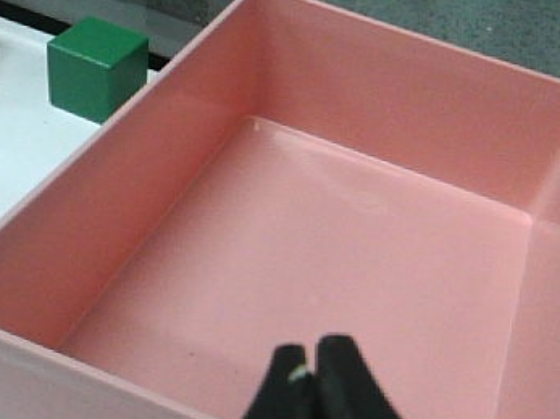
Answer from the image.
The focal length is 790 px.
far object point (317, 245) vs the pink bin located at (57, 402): point (317, 245)
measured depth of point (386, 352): 17.1 inches
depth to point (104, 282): 17.0 inches
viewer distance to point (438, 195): 21.4 inches
